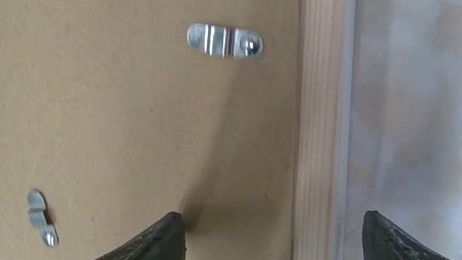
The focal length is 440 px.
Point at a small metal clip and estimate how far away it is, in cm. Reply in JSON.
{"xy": [221, 41], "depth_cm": 12.9}
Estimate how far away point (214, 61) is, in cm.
13.2
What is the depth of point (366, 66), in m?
0.143
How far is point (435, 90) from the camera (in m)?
0.140
